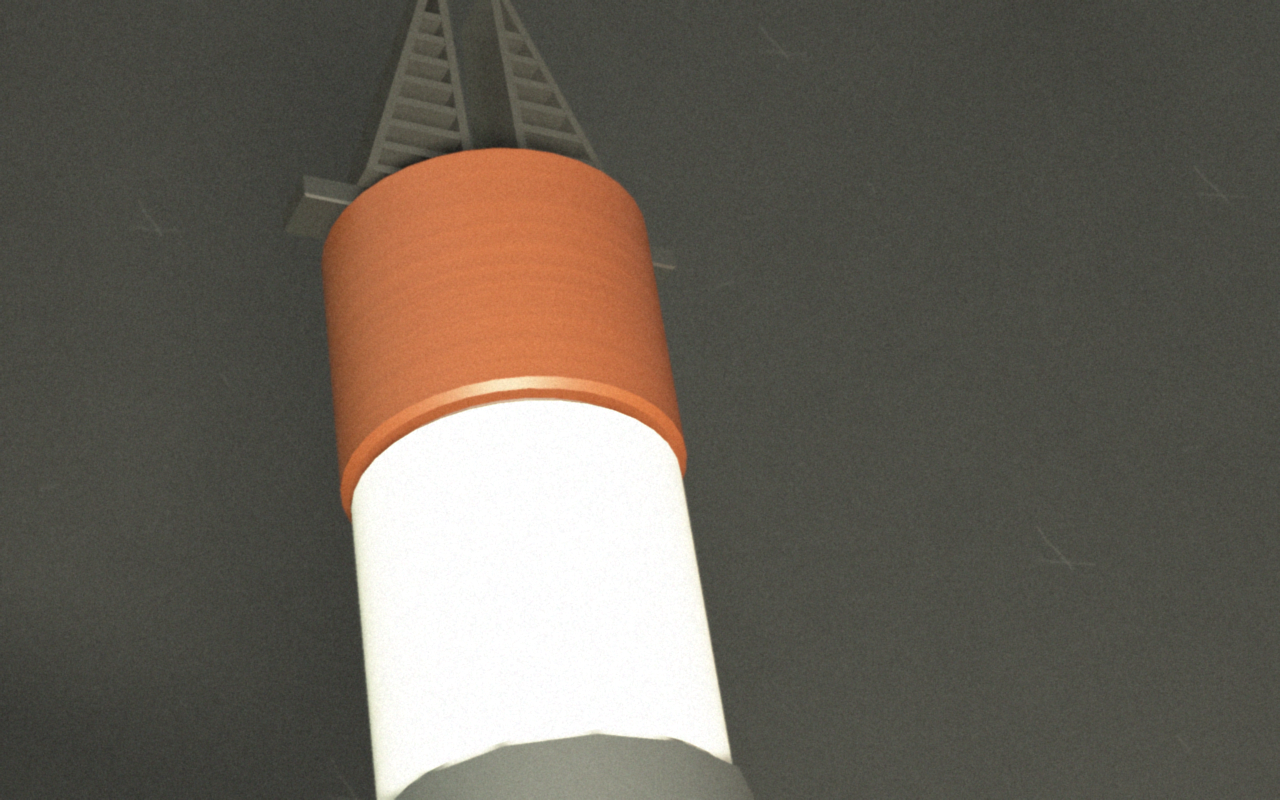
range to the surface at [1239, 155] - 1.9m
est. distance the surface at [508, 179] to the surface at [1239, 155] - 1.4m
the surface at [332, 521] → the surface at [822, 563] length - 0.3m
